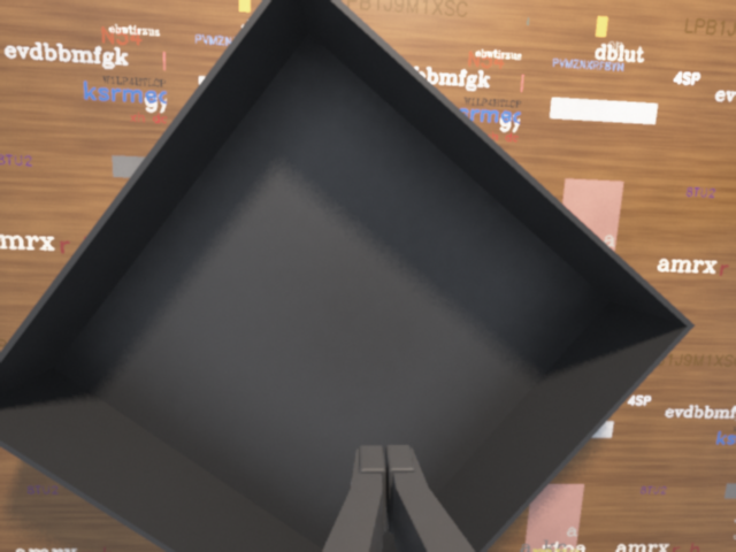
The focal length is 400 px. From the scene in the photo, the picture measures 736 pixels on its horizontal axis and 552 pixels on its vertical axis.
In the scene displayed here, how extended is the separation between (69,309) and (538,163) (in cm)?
23.3

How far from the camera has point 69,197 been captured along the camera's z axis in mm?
197

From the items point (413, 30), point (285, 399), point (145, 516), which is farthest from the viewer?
point (285, 399)

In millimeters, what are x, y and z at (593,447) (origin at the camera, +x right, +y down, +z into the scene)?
(132, 100, 233)

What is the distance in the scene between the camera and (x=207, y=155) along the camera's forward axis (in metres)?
0.187

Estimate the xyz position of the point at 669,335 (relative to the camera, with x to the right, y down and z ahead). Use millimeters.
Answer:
(130, 25, 172)

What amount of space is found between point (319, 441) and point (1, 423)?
139 millimetres

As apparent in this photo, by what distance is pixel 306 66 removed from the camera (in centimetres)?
19.1

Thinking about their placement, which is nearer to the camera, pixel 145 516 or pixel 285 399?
pixel 145 516

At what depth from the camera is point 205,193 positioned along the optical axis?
7.77 inches

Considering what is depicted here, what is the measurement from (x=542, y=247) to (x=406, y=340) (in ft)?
0.285

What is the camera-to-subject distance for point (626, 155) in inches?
8.22

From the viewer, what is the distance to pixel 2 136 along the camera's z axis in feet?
0.628

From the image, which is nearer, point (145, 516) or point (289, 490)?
point (145, 516)

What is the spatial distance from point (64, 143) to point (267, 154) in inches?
3.84

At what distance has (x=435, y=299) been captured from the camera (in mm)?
212

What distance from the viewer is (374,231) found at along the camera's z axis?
0.671 feet
